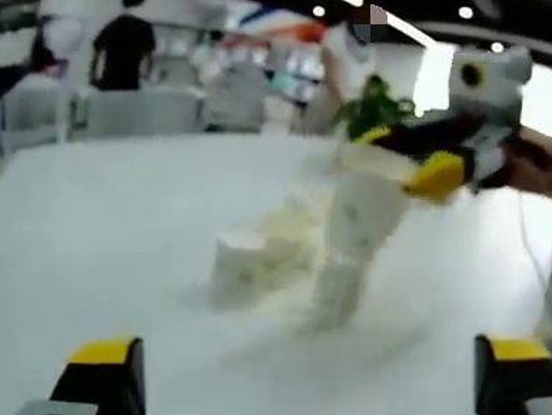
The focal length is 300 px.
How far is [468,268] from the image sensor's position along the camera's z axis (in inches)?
19.83

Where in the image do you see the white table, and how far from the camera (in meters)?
(85, 288), 0.331 meters

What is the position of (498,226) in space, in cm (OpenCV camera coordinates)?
(67.4, 5.8, 74.8)

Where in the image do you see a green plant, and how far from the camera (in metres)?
(369,116), 0.809 metres

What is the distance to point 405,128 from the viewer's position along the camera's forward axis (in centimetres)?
26.5

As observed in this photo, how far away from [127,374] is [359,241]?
0.20m

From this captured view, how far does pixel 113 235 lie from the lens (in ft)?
1.48

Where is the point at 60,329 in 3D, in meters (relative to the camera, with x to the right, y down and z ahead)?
(-0.247, 0.135, 0.260)

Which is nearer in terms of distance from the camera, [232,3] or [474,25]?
[474,25]

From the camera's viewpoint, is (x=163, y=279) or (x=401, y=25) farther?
(x=401, y=25)

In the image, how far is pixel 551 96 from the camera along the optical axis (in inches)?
116.20

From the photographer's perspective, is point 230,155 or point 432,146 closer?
point 432,146

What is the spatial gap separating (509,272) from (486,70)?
1.654 ft

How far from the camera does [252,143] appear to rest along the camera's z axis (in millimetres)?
1163

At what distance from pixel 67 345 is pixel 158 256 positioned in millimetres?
199

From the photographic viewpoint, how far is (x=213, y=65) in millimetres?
4583

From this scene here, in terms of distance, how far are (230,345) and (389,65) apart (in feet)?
19.76

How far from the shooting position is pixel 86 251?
400mm

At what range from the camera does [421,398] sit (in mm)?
247

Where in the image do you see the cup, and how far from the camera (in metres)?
(362, 215), 0.227 metres
